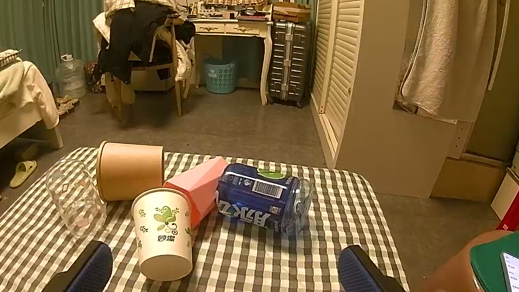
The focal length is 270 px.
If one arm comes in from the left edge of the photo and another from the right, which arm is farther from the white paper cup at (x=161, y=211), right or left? Right
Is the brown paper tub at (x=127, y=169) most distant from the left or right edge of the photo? Right
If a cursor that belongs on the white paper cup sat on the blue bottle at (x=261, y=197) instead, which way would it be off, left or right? Right
